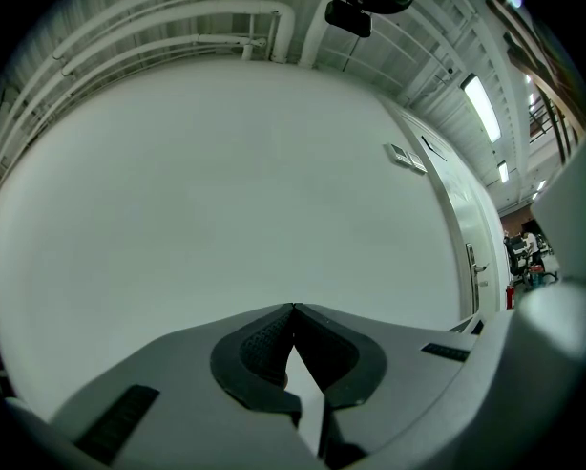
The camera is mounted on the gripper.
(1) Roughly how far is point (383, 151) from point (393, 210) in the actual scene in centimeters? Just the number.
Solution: 23.7
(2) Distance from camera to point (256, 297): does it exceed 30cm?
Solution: no
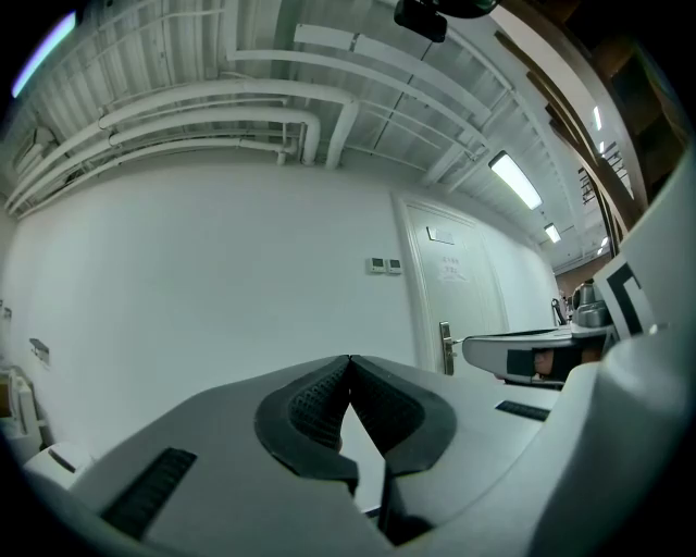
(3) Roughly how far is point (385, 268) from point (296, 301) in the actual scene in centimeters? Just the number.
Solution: 51.5
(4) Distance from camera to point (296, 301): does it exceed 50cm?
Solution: yes
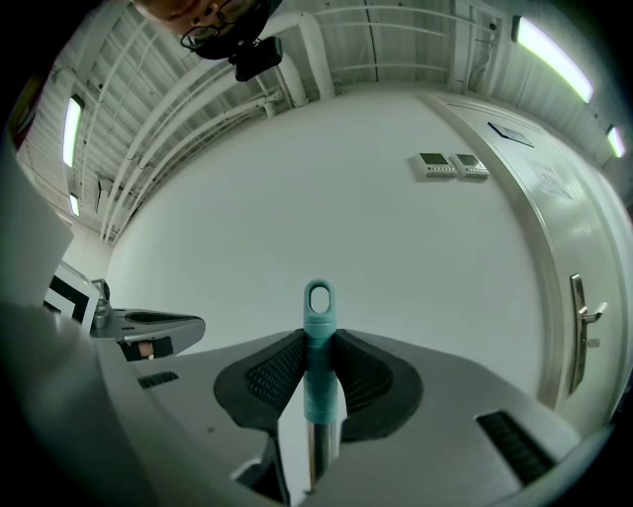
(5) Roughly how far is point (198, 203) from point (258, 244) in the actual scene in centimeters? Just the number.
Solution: 45.8
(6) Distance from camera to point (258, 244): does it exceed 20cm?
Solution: yes
